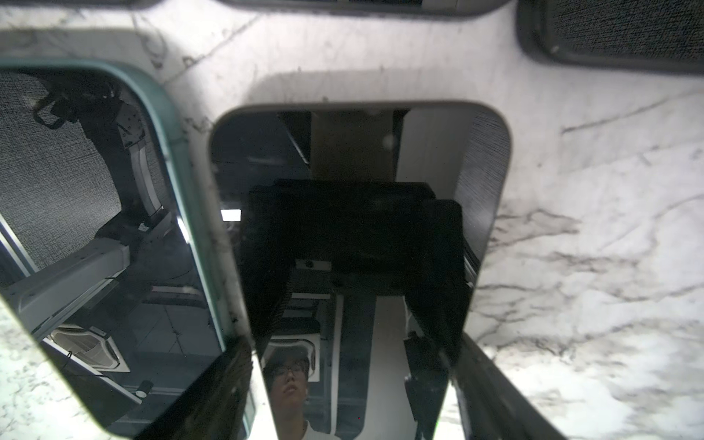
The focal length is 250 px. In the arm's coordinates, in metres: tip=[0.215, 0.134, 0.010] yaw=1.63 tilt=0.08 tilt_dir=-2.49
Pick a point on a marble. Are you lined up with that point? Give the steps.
Marble: at (587, 310)
Spot straight below the gripper: (340, 344)
Offset right in the image ≈ 0.088 m
Offset up in the image ≈ 0.019 m
Image right, in the arm's axes = (cos(yaw), sin(yaw)) = (cos(1.63), sin(1.63)) = (-0.059, 0.998)
Image up, in the arm's axes = (-sin(yaw), cos(yaw)) = (-0.998, -0.059)
Move = offset right × image right + offset up × image up = 0.088 × (-0.059, 0.998) + 0.019 × (-0.998, -0.059) = (-0.024, 0.087) m
Goal = tip + move = (0.215, 0.134) + (-0.024, 0.087) = (0.191, 0.221) m
Distance to move = √((-0.024)² + 0.087²) = 0.090 m
Lined up (within 0.02 m)? 0.090 ≥ 0.02, so no
